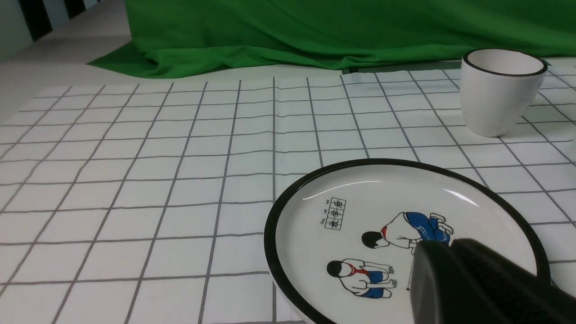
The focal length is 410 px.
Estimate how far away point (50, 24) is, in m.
0.828
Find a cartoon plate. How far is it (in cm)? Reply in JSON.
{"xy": [306, 252], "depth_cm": 29.9}
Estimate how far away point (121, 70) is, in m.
0.622
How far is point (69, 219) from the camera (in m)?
0.347
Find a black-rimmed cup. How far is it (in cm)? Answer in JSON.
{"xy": [495, 98], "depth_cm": 39.9}
